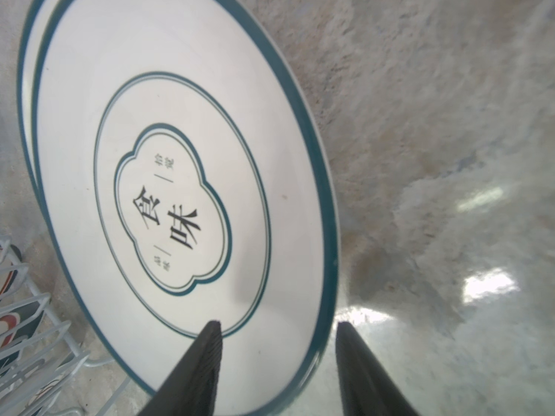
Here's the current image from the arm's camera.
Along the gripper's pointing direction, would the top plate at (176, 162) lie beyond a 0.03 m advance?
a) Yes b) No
a
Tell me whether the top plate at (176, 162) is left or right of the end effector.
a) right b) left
b
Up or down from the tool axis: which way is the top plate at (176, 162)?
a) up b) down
a
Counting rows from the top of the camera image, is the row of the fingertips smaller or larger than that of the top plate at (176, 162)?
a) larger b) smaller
a
